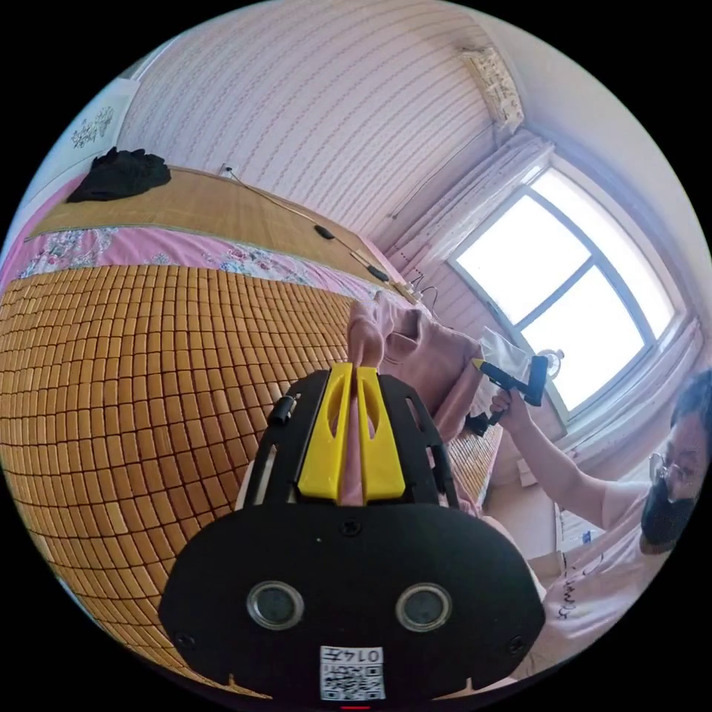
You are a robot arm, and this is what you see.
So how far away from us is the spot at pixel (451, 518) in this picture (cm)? Approx. 4.6 cm
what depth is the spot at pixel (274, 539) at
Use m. Approx. 0.041 m
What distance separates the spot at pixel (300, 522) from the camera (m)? Approx. 0.046 m
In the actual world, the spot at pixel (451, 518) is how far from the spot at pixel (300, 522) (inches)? Approx. 1.7 in
